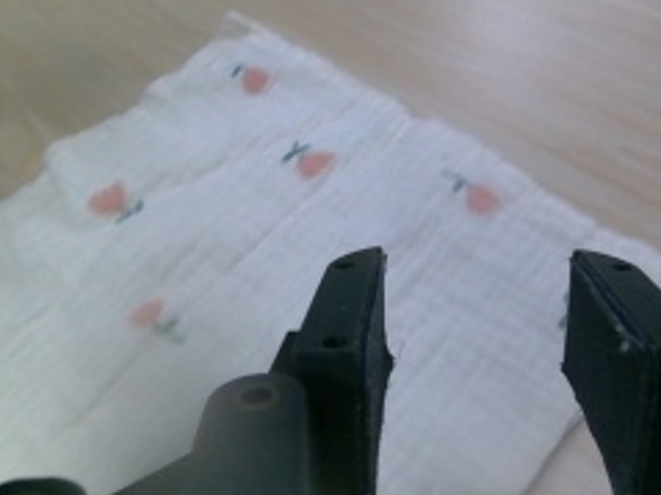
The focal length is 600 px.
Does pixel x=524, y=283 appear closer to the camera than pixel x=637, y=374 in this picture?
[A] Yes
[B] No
[B] No
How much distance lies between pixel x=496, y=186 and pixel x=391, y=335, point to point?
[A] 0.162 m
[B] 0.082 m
[B] 0.082 m
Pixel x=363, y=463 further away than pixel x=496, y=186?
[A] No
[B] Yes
[A] No
